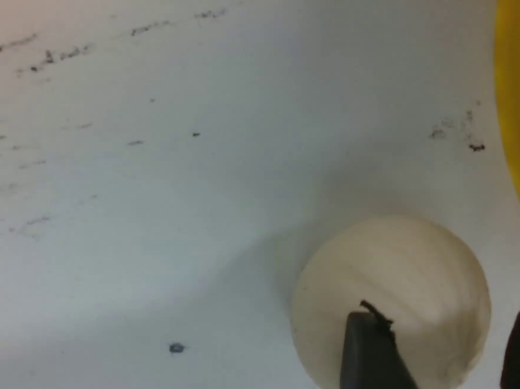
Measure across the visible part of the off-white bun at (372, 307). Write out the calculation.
Actual size ≈ 4.7 cm
Endpoints: (292, 304), (490, 312)
Size in the image = √((490 - 292)² + (312 - 304)²) = 198 px
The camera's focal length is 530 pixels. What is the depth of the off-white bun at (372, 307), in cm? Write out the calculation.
Depth = focal length · actual size / size in the image = 530 · 4.7 / 198 = 12.6 cm
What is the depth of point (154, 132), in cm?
14.6
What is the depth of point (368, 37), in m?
0.146
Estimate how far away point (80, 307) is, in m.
0.156
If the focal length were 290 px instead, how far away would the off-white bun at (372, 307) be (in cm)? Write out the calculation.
Depth = focal length · actual size / size in the image = 290 · 4.7 / 198 = 6.9 cm
